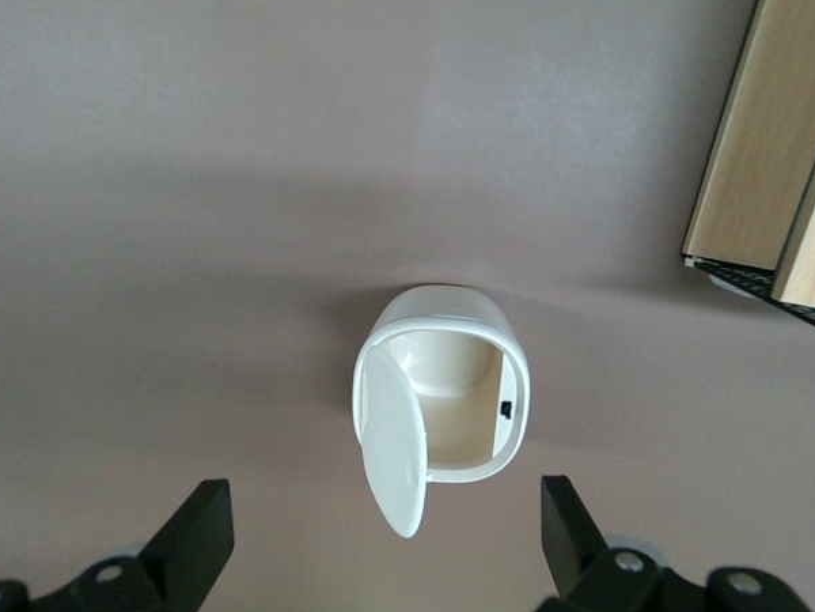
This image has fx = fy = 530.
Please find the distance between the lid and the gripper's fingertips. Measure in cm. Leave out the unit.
20.8

